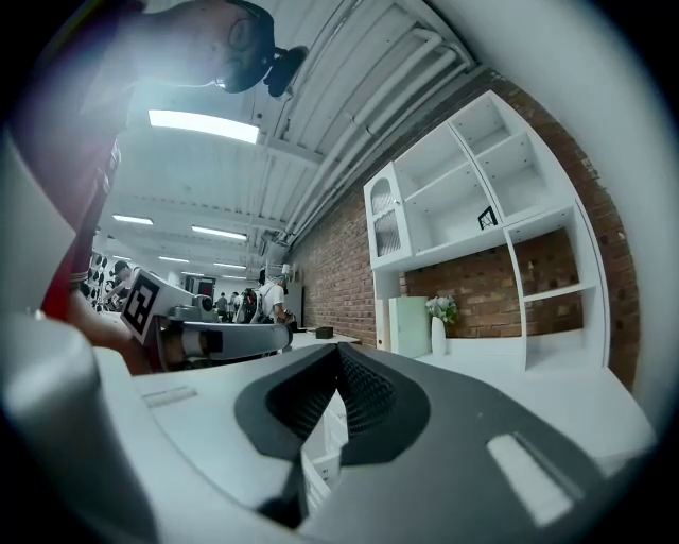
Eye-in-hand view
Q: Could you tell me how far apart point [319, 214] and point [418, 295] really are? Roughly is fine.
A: 7 ft.
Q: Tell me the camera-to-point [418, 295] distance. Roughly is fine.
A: 3 ft.
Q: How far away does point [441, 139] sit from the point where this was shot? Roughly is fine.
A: 2 ft.
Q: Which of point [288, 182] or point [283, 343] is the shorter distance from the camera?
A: Point [283, 343].
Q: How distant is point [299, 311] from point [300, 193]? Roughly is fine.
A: 7 ft.
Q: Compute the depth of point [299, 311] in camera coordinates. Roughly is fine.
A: 9 ft.
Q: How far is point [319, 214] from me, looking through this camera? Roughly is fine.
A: 9 ft.
